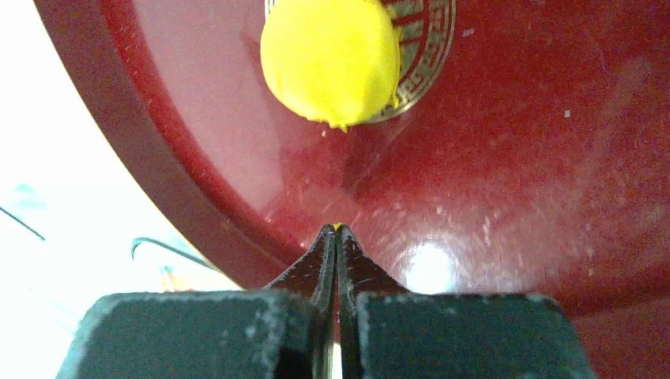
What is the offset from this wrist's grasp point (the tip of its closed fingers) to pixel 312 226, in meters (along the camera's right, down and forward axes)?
(-0.013, 0.001, 0.028)

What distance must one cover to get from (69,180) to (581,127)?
0.373m

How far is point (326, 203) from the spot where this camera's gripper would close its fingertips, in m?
0.020

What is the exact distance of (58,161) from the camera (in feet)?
0.963

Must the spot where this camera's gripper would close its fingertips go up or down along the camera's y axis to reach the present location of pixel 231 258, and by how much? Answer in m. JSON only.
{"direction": "down", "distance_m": 0.023}

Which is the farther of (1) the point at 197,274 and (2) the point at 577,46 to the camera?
(1) the point at 197,274

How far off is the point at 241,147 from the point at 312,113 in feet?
0.211

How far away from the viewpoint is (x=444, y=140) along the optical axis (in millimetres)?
122

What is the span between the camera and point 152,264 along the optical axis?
11.72 inches

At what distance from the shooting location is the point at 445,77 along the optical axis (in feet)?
0.365

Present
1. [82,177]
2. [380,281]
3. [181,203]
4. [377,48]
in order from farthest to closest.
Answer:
1. [82,177]
2. [181,203]
3. [377,48]
4. [380,281]

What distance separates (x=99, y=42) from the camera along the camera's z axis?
17.2cm

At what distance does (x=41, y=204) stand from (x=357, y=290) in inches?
17.47

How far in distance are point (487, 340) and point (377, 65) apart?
9.6 cm

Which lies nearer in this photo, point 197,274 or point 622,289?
point 622,289

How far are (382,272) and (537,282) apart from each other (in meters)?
0.080

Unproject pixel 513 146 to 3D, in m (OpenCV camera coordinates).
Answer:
(0.058, -0.015, 0.112)

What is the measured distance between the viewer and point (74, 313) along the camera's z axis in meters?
0.574

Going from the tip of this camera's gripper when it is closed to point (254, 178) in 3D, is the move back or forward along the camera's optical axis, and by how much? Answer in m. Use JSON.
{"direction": "forward", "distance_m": 0.033}

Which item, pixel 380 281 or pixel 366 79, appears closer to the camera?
pixel 380 281

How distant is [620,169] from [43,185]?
452 millimetres

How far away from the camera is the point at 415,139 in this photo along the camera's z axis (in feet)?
0.416

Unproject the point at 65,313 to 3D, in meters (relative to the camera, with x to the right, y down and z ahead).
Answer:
(-0.495, 0.223, 0.610)

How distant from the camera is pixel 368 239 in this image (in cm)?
16.3

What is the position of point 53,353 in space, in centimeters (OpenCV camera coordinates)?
(-62.6, 35.7, 74.1)

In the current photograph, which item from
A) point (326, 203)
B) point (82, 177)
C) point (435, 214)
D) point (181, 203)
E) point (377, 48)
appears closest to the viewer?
point (377, 48)

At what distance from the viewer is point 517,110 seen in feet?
0.347
